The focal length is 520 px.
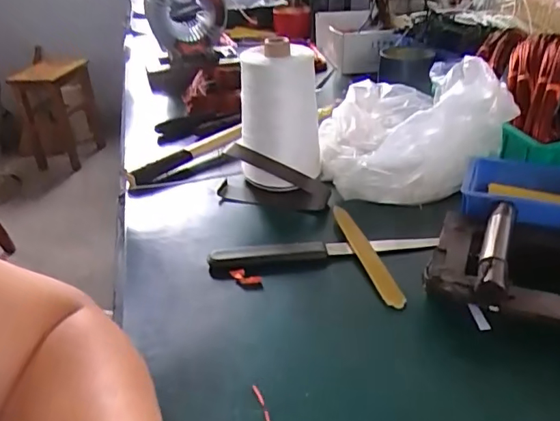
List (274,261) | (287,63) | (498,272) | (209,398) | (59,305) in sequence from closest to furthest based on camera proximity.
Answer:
(59,305)
(209,398)
(498,272)
(274,261)
(287,63)

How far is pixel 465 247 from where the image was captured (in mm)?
509

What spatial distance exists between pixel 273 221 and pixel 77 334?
1.120 feet

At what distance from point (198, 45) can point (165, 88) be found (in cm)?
14.2

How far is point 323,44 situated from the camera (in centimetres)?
134.8

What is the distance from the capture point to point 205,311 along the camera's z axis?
18.97 inches

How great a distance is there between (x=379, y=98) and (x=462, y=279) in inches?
14.78

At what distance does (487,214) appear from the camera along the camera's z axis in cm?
53.4

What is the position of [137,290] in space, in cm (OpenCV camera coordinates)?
(-14.0, 7.9, 51.2)

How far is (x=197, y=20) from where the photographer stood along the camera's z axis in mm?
1233

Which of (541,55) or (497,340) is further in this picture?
(541,55)

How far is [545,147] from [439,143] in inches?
4.87

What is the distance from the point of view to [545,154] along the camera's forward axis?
1.929ft

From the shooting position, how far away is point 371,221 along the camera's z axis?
0.649 meters

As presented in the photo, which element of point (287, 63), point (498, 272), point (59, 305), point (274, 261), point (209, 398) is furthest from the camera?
point (287, 63)

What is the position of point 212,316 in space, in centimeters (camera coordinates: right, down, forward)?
(-6.2, 9.7, 47.7)

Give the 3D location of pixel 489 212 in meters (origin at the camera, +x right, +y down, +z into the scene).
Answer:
(0.215, 0.002, 0.534)

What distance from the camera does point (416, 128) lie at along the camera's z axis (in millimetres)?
570

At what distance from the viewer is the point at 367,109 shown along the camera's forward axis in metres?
0.742

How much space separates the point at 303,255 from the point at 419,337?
0.148 metres

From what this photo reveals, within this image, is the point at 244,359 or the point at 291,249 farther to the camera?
the point at 291,249

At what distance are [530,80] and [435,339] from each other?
377 mm

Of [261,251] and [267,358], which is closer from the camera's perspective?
[267,358]
